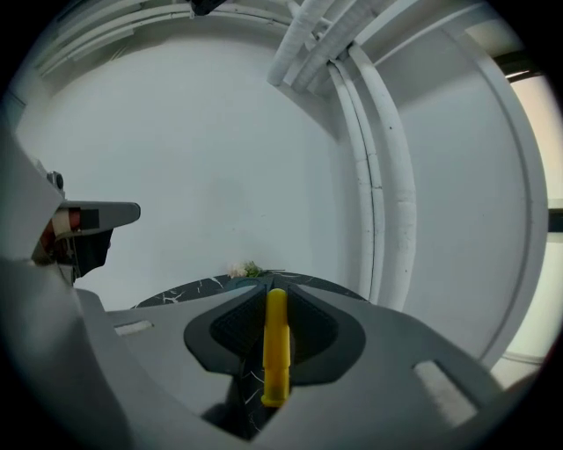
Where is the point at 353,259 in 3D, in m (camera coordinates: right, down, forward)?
(0.515, 0.261, 0.861)

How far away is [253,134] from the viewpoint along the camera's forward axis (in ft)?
2.099

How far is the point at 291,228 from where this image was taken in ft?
2.414

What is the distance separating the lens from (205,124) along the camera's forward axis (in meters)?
0.537

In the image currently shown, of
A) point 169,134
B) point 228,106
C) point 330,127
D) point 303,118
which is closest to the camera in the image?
point 169,134

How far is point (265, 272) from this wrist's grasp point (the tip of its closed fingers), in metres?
0.563

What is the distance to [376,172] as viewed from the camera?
0.476m

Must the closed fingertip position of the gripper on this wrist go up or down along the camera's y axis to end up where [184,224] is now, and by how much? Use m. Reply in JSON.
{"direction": "up", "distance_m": 0.047}

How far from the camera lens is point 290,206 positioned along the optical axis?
2.397 ft

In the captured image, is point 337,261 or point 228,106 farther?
point 337,261

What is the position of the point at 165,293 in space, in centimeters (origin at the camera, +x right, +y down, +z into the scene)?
(-46.8, 28.5, 40.1)

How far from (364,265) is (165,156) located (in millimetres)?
1090

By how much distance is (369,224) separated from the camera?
0.534 metres

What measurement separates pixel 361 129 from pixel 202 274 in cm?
102.8

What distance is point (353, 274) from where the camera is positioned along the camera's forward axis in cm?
86.0

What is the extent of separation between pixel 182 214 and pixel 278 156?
22.77 inches

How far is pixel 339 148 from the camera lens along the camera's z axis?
860 millimetres

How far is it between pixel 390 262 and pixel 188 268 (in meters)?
0.913

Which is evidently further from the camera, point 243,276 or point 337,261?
point 337,261

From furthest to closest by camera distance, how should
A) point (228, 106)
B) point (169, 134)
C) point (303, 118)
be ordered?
point (303, 118) → point (228, 106) → point (169, 134)

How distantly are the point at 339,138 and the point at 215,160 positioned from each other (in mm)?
859

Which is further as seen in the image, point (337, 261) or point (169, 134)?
point (337, 261)

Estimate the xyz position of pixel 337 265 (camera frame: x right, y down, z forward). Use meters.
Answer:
(0.398, 0.301, 0.870)

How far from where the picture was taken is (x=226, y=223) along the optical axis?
609 millimetres

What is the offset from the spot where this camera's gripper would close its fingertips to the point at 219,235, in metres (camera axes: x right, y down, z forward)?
(-0.285, 0.004, 0.491)

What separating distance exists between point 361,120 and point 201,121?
793 millimetres

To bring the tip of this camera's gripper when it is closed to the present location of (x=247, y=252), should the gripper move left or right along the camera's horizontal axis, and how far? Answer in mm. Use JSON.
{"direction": "left", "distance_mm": 160}
